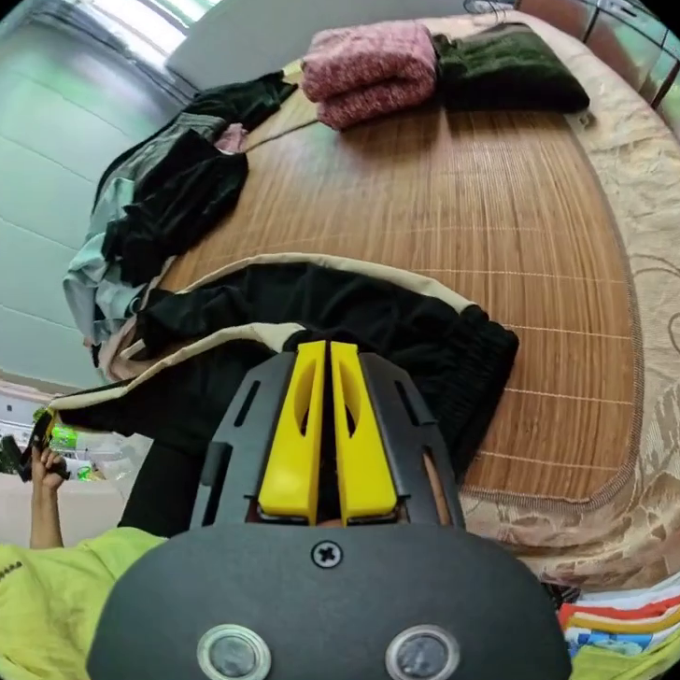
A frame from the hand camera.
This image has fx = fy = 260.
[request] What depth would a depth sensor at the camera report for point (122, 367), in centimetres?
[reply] I'd say 79.2 cm.
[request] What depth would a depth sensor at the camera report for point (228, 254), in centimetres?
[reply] I'd say 59.8 cm.
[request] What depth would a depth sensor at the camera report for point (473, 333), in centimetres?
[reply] I'd say 27.7 cm.
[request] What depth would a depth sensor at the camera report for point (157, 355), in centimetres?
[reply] I'd say 62.2 cm.
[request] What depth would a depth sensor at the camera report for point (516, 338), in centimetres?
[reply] I'd say 25.2 cm.
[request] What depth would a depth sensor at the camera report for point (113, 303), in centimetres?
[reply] I'd say 69.4 cm.
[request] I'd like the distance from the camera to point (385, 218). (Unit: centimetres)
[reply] I'd estimate 41.8 cm.
